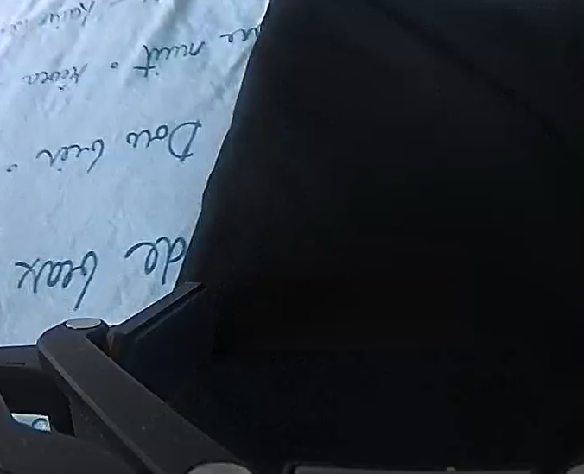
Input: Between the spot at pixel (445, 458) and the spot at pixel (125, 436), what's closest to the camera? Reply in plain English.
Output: The spot at pixel (125, 436) is the nearer one.
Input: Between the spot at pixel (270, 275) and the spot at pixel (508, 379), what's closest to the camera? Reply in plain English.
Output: The spot at pixel (508, 379) is the nearer one.
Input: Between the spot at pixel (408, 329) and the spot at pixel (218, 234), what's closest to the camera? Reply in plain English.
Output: The spot at pixel (408, 329) is the nearer one.
